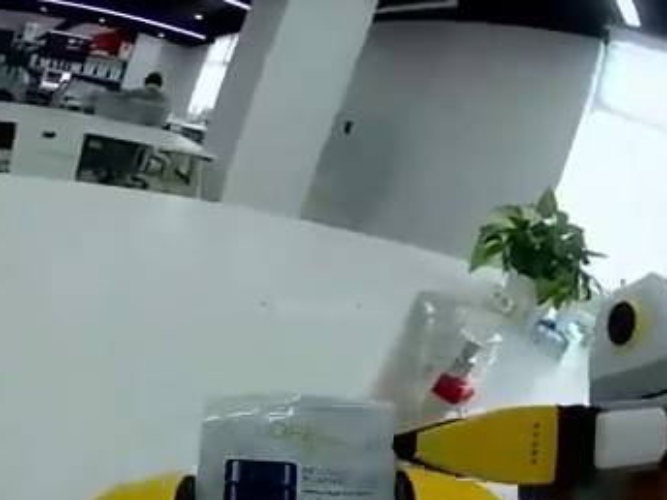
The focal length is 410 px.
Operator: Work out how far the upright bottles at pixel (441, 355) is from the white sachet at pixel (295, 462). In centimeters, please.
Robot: Straight line: 14.2 centimeters.
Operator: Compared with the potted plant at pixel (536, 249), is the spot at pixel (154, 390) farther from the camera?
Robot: Nope.
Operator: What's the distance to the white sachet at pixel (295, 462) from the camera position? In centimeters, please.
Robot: Looks like 10.5 centimeters.
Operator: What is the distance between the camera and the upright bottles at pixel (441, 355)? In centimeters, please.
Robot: Its depth is about 22.7 centimeters.
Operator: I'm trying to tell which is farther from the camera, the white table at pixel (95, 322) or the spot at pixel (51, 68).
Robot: The spot at pixel (51, 68) is farther.
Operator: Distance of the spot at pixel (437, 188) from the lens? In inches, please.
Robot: Roughly 111.3 inches from the viewpoint.
